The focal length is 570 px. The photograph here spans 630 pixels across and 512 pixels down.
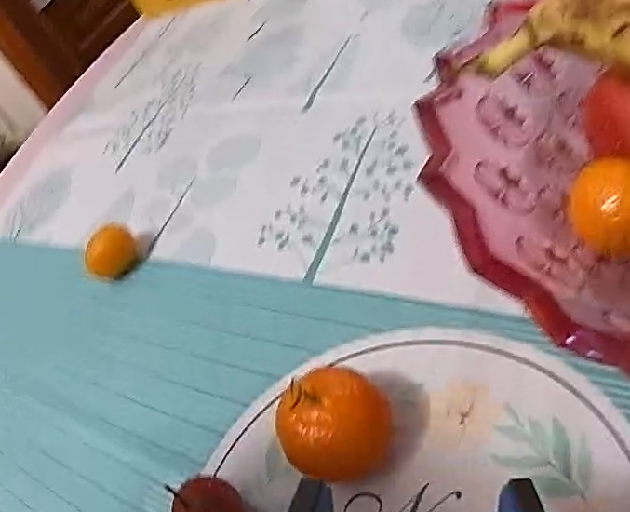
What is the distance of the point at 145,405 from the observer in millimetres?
286

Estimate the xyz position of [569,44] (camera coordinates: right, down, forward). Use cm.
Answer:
(9.6, -8.7, 19.8)

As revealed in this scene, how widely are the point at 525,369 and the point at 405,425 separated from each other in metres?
0.055

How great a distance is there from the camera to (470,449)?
20.5 cm

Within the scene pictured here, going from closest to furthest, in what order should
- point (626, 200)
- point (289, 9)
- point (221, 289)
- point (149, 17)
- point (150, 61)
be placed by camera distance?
point (626, 200) < point (221, 289) < point (289, 9) < point (150, 61) < point (149, 17)

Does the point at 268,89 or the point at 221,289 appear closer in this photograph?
the point at 221,289

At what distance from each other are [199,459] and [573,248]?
0.191 metres

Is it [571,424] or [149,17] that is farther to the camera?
[149,17]

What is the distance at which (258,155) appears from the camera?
1.228ft

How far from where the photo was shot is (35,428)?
31.4 centimetres

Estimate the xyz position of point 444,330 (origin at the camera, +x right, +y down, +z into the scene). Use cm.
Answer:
(5.6, 3.2, 24.2)

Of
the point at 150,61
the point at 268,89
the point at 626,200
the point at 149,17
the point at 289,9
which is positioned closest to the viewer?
the point at 626,200

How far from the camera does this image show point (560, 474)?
0.603 feet

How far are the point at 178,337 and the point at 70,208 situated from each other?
8.38 inches

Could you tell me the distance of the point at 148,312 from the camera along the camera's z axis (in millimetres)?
327

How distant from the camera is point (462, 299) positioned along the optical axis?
9.75 inches

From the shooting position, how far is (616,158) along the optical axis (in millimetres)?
193

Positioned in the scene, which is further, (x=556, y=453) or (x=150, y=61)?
(x=150, y=61)

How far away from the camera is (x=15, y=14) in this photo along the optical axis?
1.127 m

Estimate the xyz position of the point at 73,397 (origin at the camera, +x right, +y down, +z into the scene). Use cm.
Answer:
(-14.9, 7.9, 31.4)

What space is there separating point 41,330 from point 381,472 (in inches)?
10.71

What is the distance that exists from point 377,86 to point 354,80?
23 millimetres

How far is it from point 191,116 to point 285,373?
0.876 feet
